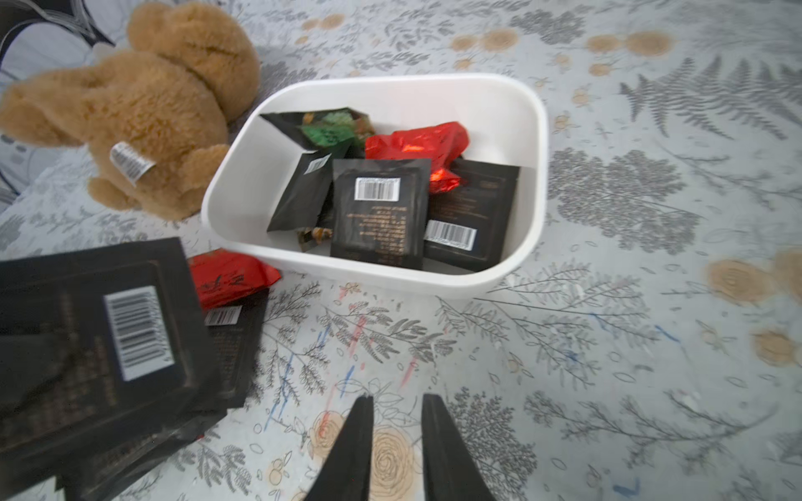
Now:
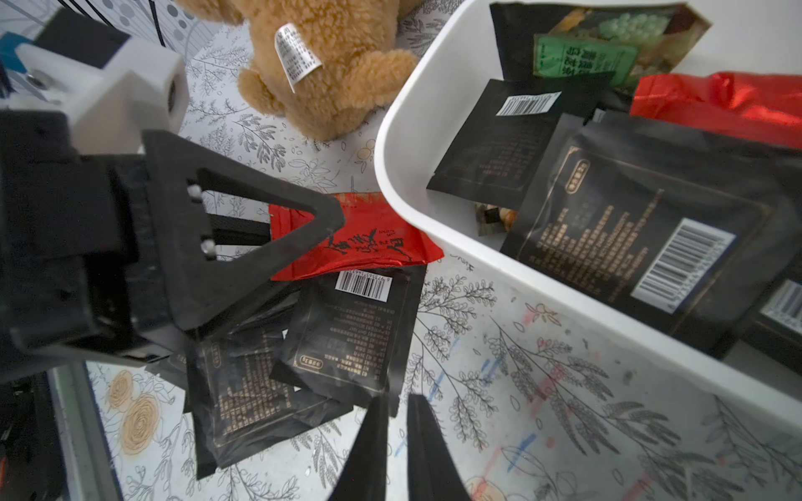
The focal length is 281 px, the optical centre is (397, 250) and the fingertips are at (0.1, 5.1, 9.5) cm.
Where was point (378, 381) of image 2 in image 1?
[230, 384]
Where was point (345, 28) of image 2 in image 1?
[169, 138]
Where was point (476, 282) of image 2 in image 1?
[308, 284]
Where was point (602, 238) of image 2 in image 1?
[366, 228]
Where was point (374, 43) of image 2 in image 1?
[197, 144]
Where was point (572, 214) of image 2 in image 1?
[352, 219]
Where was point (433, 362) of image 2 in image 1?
[285, 350]
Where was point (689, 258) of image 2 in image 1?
[399, 225]
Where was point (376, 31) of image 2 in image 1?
[198, 135]
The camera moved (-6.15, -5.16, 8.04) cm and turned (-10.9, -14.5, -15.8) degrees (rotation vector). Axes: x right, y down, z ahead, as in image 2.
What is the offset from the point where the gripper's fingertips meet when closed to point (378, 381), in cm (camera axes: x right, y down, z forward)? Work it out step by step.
In image 1: (230, 384)
Lens distortion: small
Without the rotation = (230, 384) rotated by (10.9, 14.5, 15.8) degrees = (303, 280)
Disparity in y = 280 - 381 = -101 px
Pixels from centre = 280 - 250 = 30 px
Depth = (focal length · move down - pixels from centre · move ahead) / disparity = (281 · (-5.16) - 30 · 8.04) / (-101) = (-1449.96 - 241.2) / (-101) = -1691.16 / (-101) = 16.7 cm
Right of the camera ≈ -1.1 cm
Down from the camera ≈ 7.3 cm
Offset = (right, down, depth) - fingertips = (-1.1, 7.3, 16.7) - (0.1, 5.1, 9.5) = (-1.2, 2.2, 7.2) cm
Between the fingers? no
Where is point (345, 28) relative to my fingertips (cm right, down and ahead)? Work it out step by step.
In image 1: (169, 138)
Lens distortion: small
Without the rotation = (169, 138) rotated by (10.9, 14.5, 15.8) degrees = (293, 44)
Disparity in x = 293 - 345 = -52 px
Pixels from centre = 293 - 397 = -104 px
Depth = (focal length · move right - pixels from centre · move ahead) / disparity = (281 · (-6.15) - (-104) · 8.04) / (-52) = (-1728.15 - (-836.16)) / (-52) = -891.99 / (-52) = 17.2 cm
Right of the camera ≈ -3.2 cm
Down from the camera ≈ -12.7 cm
Offset = (right, down, depth) - fingertips = (-3.2, -12.7, 17.2) - (0.1, 5.1, 9.5) = (-3.3, -17.8, 7.7) cm
Between the fingers? no
